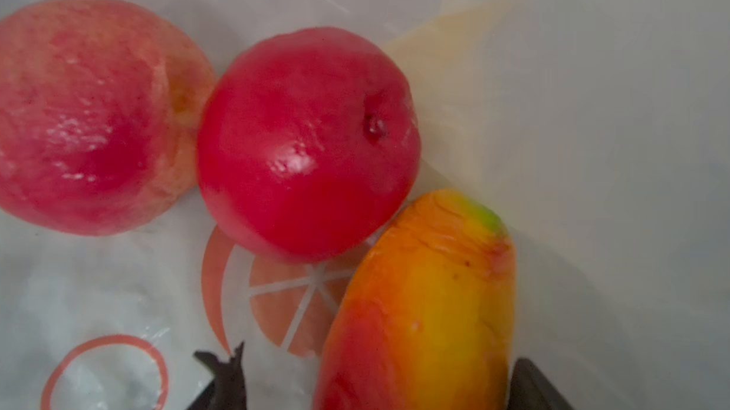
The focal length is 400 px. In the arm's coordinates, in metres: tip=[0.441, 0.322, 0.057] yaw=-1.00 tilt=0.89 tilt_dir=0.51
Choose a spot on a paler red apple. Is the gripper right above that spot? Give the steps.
Paler red apple: pixel (79, 116)
Spot straight below the gripper: (381, 382)
Gap right in the picture ≈ -0.073 m
Gap up in the picture ≈ 0.053 m
Picture right, in the arm's axes = (cos(yaw), sin(yaw)) = (cos(-1.00), sin(-1.00)) = (0.540, -0.841)
Picture up, in the arm's axes = (-sin(yaw), cos(yaw)) = (0.841, 0.540)
Move = gap right × picture right + gap up × picture up = -0.073 × (0.540, -0.841) + 0.053 × (0.841, 0.540) = (0.005, 0.090) m
New position = tip + move = (0.441, 0.322) + (0.005, 0.090) = (0.446, 0.412) m
Length of the move = √(0.005² + 0.090²) = 0.090 m
Lined up (within 0.02 m)? 0.090 ≥ 0.02, so no
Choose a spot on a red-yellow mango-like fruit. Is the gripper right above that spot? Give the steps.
Red-yellow mango-like fruit: pixel (421, 343)
Spot straight below the gripper: (381, 382)
Gap right in the picture ≈ 0.008 m
Gap up in the picture ≈ 0.008 m
Picture right, in the arm's axes = (cos(yaw), sin(yaw)) = (cos(-1.00), sin(-1.00)) = (0.540, -0.841)
Picture up, in the arm's axes = (-sin(yaw), cos(yaw)) = (0.841, 0.540)
Move = gap right × picture right + gap up × picture up = 0.008 × (0.540, -0.841) + 0.008 × (0.841, 0.540) = (0.011, -0.002) m
New position = tip + move = (0.441, 0.322) + (0.011, -0.002) = (0.452, 0.320) m
Length of the move = √(0.011² + (-0.002)²) = 0.011 m
Lined up (within 0.02 m)? 0.011 < 0.02, so yes
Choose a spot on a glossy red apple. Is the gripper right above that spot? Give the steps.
Glossy red apple: pixel (306, 145)
Spot straight below the gripper: (381, 382)
Gap right in the picture ≈ -0.019 m
Gap up in the picture ≈ 0.048 m
Picture right, in the arm's axes = (cos(yaw), sin(yaw)) = (cos(-1.00), sin(-1.00)) = (0.540, -0.841)
Picture up, in the arm's axes = (-sin(yaw), cos(yaw)) = (0.841, 0.540)
Move = gap right × picture right + gap up × picture up = -0.019 × (0.540, -0.841) + 0.048 × (0.841, 0.540) = (0.030, 0.042) m
New position = tip + move = (0.441, 0.322) + (0.030, 0.042) = (0.471, 0.364) m
Length of the move = √(0.030² + 0.042²) = 0.052 m
Lined up (within 0.02 m)? 0.052 ≥ 0.02, so no
